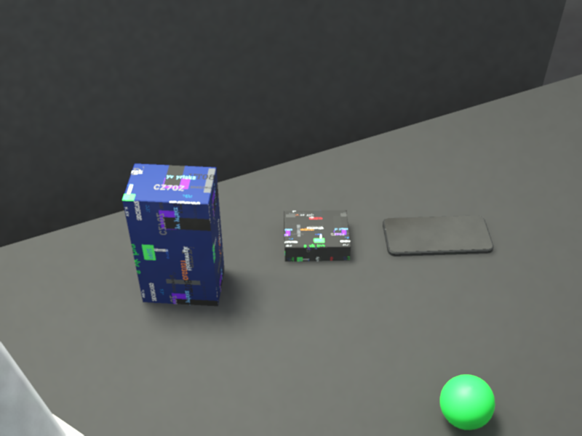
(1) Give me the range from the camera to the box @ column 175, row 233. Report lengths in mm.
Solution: 849
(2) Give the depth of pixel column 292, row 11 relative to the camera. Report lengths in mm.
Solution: 1178
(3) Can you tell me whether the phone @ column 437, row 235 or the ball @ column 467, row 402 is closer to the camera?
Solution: ball
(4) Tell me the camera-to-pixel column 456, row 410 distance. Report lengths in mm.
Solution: 781
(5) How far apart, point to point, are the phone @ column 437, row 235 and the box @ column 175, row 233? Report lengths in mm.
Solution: 365
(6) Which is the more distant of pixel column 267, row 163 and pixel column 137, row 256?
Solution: pixel column 267, row 163
